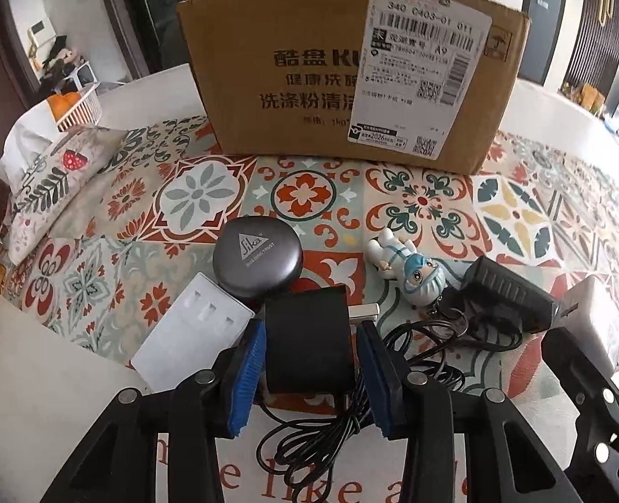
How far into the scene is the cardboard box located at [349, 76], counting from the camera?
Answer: 151 mm
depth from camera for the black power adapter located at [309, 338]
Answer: 125 mm
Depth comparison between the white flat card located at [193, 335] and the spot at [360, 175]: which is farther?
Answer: The spot at [360, 175]
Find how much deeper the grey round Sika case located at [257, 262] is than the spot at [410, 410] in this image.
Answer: 79 mm
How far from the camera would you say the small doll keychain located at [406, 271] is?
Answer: 140 mm
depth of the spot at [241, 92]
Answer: 174 mm
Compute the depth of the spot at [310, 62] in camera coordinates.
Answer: 146 mm
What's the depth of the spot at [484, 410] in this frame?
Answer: 58 mm
